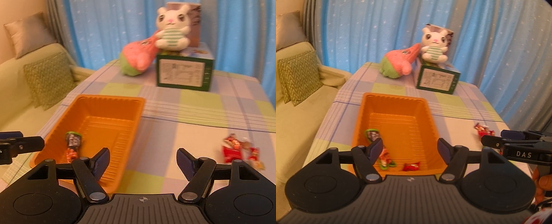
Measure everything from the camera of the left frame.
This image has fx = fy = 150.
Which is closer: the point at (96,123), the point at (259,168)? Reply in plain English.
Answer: Of the point at (259,168) and the point at (96,123), the one nearer the lens is the point at (259,168).
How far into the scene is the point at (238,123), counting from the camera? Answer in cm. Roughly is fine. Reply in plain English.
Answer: The estimated depth of the point at (238,123) from the camera is 40 centimetres.
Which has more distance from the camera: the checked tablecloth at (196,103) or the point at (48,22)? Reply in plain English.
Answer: Between the point at (48,22) and the checked tablecloth at (196,103), the more distant from the lens is the point at (48,22).
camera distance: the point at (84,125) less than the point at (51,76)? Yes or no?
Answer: Yes.
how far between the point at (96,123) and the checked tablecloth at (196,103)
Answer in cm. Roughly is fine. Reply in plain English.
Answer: The estimated distance from the checked tablecloth at (196,103) to the point at (96,123) is 32 centimetres.
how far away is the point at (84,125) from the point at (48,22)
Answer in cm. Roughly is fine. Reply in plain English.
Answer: The real-world distance between the point at (48,22) and the point at (84,125) is approximately 146 centimetres.
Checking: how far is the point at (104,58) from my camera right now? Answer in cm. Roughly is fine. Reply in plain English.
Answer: As far as I can tell, the point at (104,58) is 126 centimetres from the camera.
